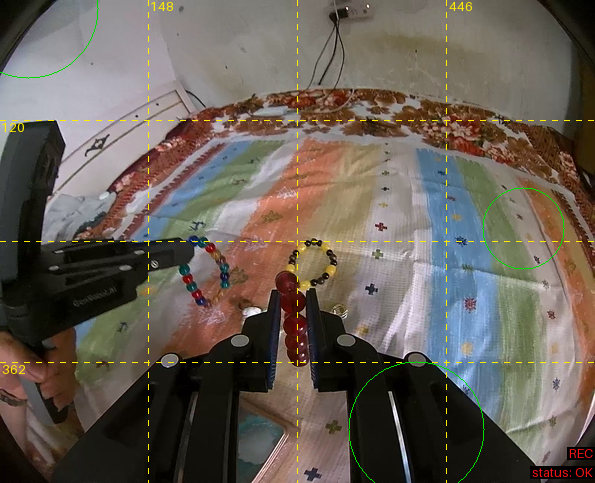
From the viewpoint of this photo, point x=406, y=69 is sixty-four centimetres away.
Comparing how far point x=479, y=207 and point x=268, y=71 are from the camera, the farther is point x=268, y=71.
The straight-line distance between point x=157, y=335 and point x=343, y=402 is twenty-six centimetres.
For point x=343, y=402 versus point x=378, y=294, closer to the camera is point x=343, y=402.
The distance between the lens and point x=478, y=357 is eighteen centimetres.
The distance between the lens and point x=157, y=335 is twenty-six centimetres.
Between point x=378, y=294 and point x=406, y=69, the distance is ninety-one centimetres.
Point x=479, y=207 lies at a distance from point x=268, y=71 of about one hundred one centimetres.
